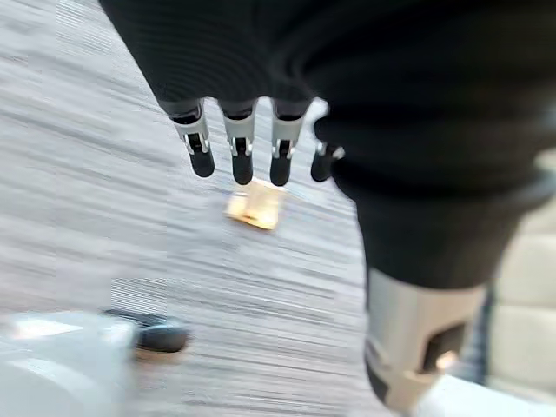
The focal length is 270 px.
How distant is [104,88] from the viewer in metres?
0.54

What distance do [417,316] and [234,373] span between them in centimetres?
60.3

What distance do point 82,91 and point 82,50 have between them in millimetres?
84

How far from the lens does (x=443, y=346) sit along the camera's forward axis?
64 mm

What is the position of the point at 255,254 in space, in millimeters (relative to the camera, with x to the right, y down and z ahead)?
(-62, 69, 606)

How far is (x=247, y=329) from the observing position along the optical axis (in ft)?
1.93

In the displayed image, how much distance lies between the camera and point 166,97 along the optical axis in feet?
0.30

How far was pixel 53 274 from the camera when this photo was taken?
0.49 m

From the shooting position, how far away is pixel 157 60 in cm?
7.2

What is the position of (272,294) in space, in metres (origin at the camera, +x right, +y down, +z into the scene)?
(-0.025, 0.158, 0.611)

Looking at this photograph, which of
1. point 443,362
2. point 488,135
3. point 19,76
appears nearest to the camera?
point 488,135

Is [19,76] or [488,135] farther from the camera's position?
[19,76]

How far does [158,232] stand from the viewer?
1.808 feet

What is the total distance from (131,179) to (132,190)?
2.3 cm

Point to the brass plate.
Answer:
(256, 204)

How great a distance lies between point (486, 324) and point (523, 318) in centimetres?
11.2

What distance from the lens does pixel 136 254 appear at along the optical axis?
53.7cm

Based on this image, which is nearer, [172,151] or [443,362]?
[443,362]
